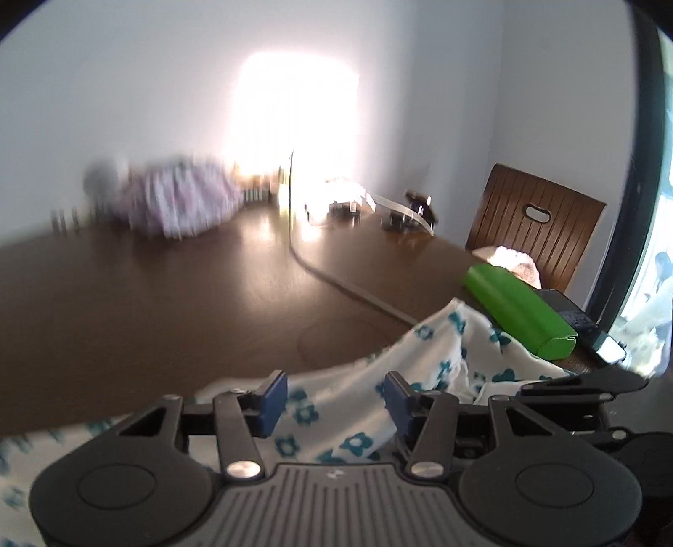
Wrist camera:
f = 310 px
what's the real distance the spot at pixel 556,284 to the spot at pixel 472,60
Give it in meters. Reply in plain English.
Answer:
Somewhere around 0.926 meters.
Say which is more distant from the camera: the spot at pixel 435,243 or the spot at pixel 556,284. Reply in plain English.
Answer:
The spot at pixel 556,284 is the more distant one.
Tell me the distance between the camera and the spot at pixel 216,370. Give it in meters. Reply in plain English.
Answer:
Close to 0.220 meters.
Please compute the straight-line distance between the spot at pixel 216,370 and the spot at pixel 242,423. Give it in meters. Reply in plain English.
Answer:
It comes to 0.151 meters.
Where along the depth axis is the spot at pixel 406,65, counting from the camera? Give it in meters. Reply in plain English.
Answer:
0.779 meters, roughly.
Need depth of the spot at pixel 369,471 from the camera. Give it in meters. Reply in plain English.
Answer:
Roughly 0.063 meters from the viewpoint.
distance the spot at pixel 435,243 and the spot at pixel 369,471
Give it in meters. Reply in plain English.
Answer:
Looks like 0.545 meters.
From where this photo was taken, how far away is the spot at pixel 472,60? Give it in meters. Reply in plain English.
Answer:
Depth: 0.878 meters.
